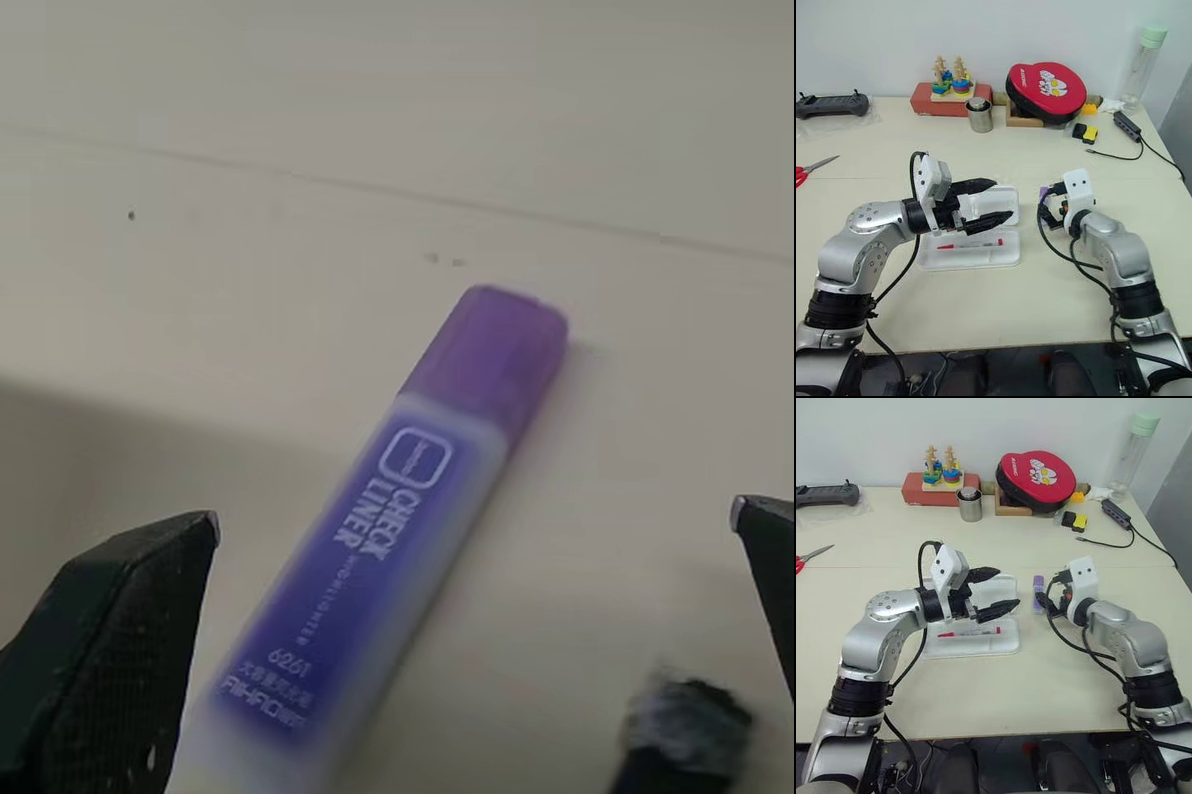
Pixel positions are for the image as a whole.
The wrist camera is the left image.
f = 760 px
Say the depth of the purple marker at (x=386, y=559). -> 5.3 inches
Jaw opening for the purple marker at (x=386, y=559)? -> 1.0 inches
